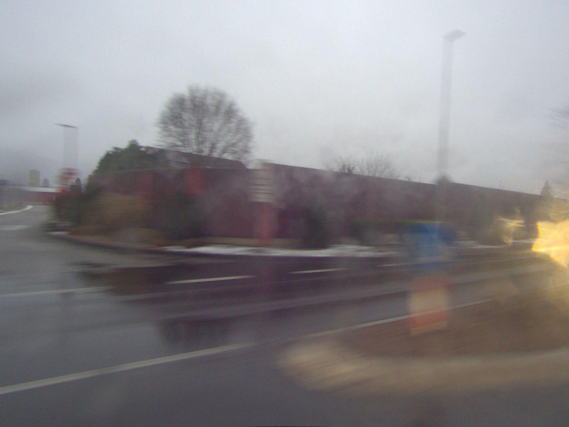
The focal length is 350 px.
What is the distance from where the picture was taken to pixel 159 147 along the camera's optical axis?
141ft

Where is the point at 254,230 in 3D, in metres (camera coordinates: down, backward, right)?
(0.64, -13.64, -1.16)

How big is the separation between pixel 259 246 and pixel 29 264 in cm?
644

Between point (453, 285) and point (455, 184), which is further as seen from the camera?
point (455, 184)

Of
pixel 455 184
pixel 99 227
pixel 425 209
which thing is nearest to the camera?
pixel 99 227

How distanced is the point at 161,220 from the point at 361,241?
8122 millimetres

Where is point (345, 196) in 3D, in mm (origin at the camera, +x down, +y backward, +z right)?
(-736, -16003, 2781)

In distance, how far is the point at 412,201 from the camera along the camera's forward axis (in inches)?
748

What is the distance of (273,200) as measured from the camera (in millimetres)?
13553

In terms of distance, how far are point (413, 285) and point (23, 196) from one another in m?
26.5

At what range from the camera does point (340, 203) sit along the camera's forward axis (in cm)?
1584

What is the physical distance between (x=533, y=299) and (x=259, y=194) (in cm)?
963

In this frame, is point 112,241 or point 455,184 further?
point 455,184

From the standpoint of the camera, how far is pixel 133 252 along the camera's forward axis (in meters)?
11.7

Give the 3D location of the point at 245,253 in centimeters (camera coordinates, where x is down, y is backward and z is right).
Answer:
(120, -1097, -120)

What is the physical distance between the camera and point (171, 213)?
1245cm

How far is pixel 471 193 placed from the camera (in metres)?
22.9

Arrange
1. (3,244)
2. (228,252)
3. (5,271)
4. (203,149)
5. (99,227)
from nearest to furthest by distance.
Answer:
1. (5,271)
2. (228,252)
3. (3,244)
4. (99,227)
5. (203,149)

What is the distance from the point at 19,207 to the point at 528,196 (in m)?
38.9

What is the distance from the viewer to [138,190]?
1552cm

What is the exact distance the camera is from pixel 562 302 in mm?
5393

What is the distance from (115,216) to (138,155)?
31984 millimetres

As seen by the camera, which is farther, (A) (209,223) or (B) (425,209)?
(B) (425,209)
